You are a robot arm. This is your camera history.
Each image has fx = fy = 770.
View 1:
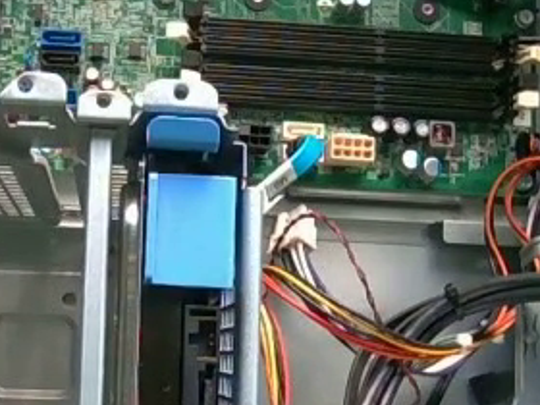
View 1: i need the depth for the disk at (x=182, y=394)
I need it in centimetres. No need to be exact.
~17 cm

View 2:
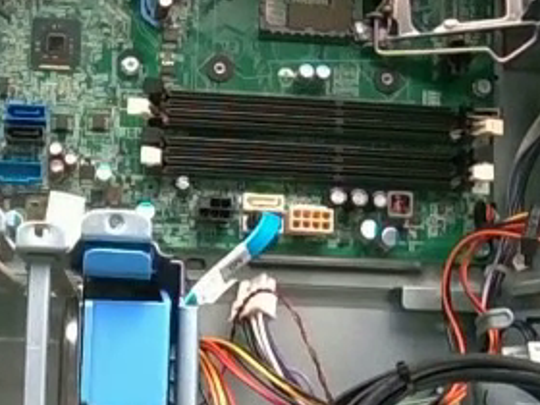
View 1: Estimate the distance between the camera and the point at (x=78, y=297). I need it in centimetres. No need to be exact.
~32 cm

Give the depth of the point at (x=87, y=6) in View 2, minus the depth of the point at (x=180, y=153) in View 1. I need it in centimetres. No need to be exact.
16 cm

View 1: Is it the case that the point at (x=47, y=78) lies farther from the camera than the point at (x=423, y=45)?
No

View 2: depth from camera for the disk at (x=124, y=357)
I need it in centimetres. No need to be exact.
~18 cm

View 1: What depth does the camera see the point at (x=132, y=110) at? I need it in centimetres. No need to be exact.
~18 cm

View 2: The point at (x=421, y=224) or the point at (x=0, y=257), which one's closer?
The point at (x=0, y=257)

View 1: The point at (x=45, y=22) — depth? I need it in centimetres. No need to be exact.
~32 cm

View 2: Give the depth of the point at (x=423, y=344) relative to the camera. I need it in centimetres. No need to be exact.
~35 cm

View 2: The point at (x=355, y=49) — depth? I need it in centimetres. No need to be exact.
~36 cm

